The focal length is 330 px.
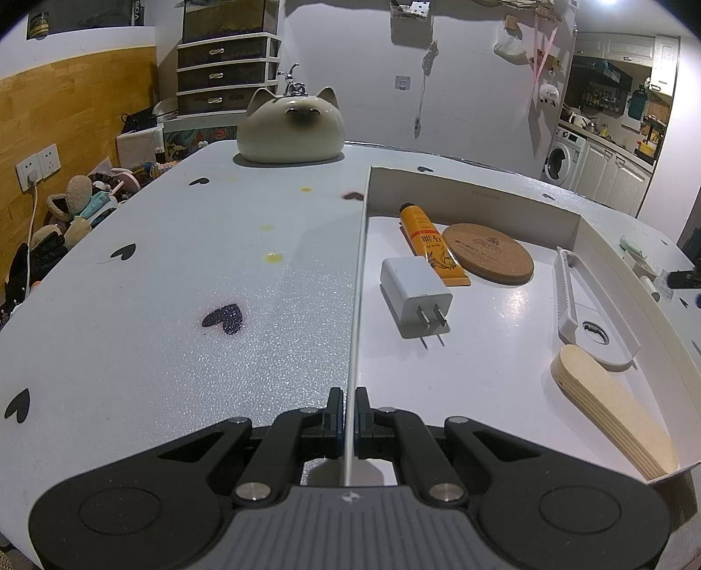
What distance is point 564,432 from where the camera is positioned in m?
0.159

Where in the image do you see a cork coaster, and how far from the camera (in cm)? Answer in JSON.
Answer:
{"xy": [487, 254], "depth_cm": 28.0}

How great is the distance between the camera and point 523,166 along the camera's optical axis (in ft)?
3.688

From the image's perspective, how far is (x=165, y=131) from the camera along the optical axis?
0.844 meters

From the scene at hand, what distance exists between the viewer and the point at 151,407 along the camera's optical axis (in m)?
0.153

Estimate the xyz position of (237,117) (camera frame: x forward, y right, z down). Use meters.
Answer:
(0.846, -0.353, -0.636)

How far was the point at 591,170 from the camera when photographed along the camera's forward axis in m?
1.887

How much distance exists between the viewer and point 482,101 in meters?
0.972

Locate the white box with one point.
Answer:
(363, 284)

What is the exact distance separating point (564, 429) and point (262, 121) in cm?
50.1

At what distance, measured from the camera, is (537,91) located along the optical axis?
0.881 meters

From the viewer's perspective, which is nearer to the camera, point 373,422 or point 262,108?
point 373,422

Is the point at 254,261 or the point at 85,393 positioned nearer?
the point at 85,393

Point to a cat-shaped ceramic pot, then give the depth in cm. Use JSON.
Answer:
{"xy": [292, 127], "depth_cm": 41.0}

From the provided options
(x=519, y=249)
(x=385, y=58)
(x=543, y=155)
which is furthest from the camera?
(x=543, y=155)

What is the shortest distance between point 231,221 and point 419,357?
0.232 m

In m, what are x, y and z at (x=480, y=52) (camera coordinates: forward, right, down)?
(0.832, 0.483, -0.985)

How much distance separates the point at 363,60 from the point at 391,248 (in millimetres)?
1084

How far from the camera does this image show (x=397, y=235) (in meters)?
0.305

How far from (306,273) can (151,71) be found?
1.377 metres

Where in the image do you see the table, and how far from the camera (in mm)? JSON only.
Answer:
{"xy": [175, 272], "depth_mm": 240}

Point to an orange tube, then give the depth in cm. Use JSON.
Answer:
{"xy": [432, 248], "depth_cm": 26.9}

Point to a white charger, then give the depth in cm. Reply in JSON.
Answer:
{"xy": [414, 292], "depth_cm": 20.4}
